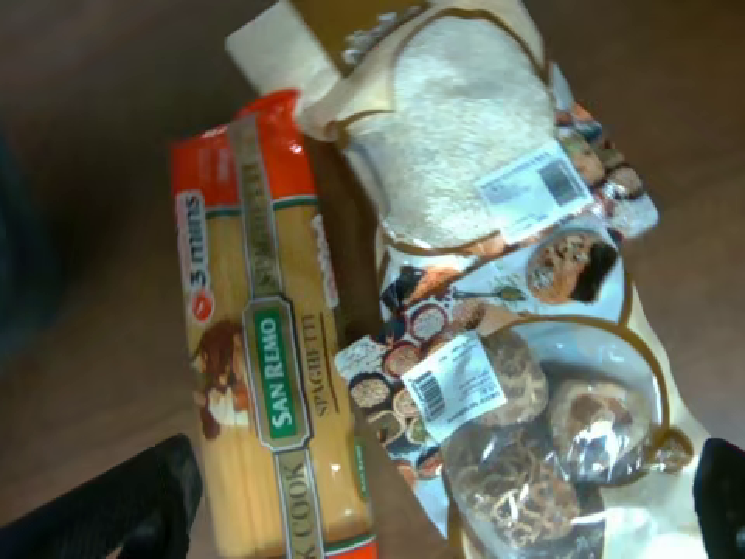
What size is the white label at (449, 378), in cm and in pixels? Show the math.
Real span ≈ 3.9 cm
Endpoints: (433, 352), (474, 418)
Span in pixels = sqrt((474 - 433)^2 + (418 - 352)^2) = 78 px
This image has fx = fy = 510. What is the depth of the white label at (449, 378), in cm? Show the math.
Distance = focal length * real span / span in pixels = 510 * 3.9 / 78 = 25.5 cm
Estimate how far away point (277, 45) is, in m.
0.300
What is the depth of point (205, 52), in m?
0.336
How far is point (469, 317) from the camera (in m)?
0.256
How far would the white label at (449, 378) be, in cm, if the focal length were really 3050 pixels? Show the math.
Distance = focal length * real span / span in pixels = 3050 * 3.9 / 78 = 152.5 cm
